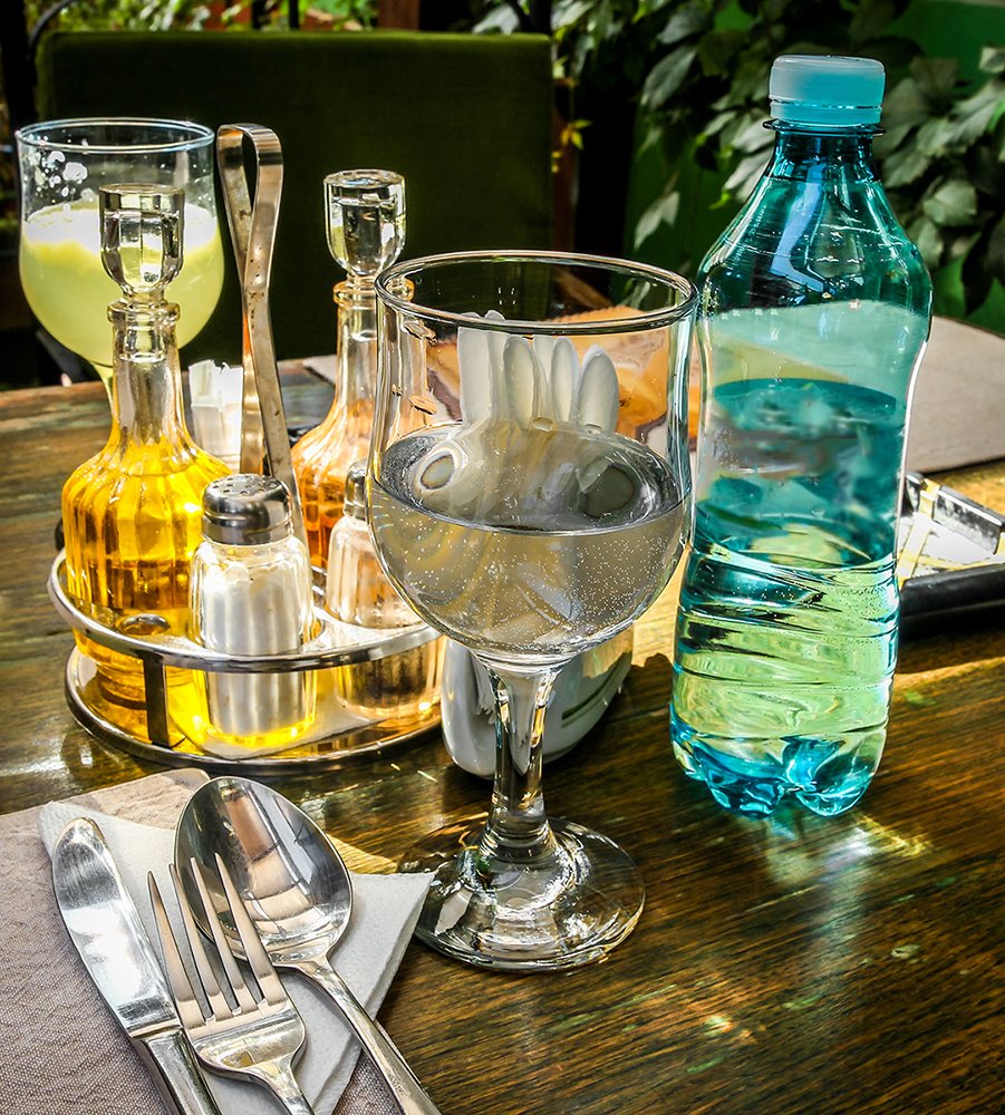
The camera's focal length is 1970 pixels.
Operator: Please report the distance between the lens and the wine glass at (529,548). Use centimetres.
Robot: 49.2 centimetres
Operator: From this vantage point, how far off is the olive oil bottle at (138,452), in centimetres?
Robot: 59.4 centimetres
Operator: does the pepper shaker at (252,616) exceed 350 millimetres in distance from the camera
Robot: yes
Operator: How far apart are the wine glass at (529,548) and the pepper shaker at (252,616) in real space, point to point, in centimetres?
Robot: 11.5 centimetres
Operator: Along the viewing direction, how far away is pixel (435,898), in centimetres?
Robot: 53.4 centimetres
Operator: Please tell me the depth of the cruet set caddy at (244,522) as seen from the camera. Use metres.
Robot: 0.560 metres
